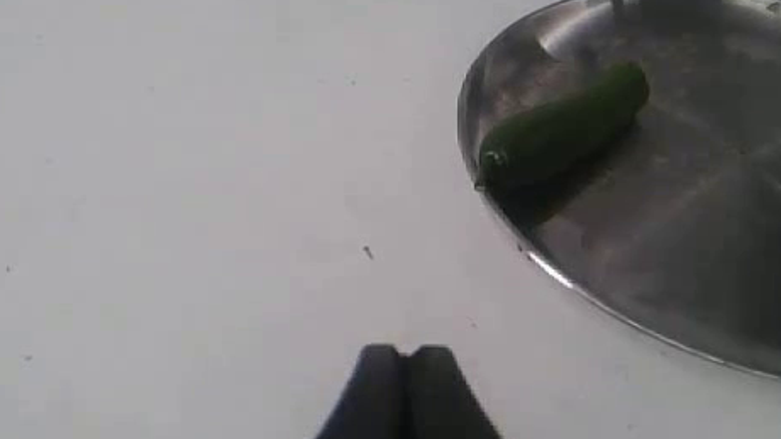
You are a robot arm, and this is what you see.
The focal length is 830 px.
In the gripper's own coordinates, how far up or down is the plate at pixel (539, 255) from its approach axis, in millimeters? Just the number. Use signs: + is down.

66

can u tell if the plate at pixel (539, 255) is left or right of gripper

right

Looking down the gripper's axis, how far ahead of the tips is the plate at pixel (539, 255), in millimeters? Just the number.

190

